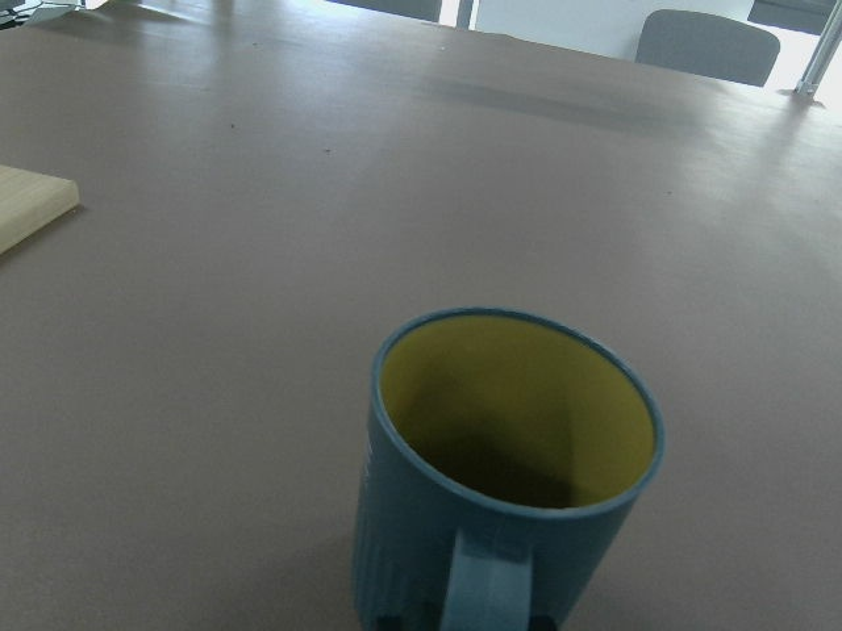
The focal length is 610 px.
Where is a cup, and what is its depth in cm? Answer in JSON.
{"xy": [516, 434], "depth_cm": 21.7}
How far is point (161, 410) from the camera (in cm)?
26.9
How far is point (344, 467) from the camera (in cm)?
25.9
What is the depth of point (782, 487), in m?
0.291
